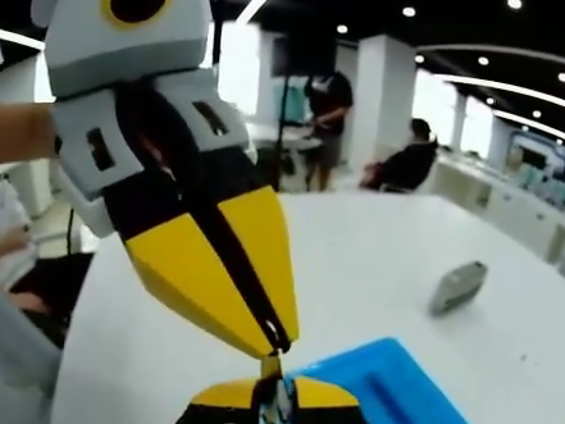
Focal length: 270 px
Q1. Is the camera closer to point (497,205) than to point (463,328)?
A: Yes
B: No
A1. B: No

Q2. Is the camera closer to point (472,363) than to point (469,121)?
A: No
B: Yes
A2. B: Yes

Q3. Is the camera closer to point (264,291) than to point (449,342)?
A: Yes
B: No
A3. A: Yes

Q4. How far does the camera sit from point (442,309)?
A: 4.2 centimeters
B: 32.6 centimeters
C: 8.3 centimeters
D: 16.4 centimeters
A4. B: 32.6 centimeters

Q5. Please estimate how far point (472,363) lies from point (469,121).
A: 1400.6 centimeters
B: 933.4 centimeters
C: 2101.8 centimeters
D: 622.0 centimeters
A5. D: 622.0 centimeters

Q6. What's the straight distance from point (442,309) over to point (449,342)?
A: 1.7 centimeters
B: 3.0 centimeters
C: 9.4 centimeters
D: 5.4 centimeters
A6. D: 5.4 centimeters

